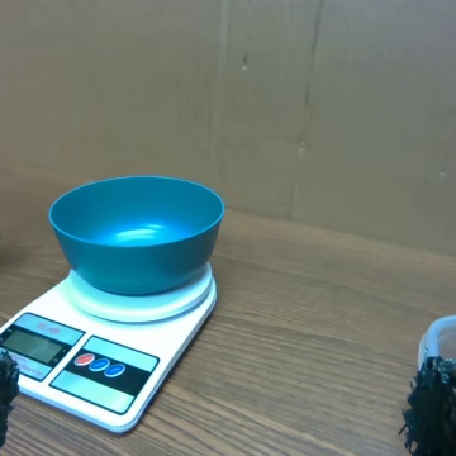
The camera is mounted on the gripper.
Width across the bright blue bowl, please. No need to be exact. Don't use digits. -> Fourteen centimetres
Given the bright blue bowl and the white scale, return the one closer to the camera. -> The white scale
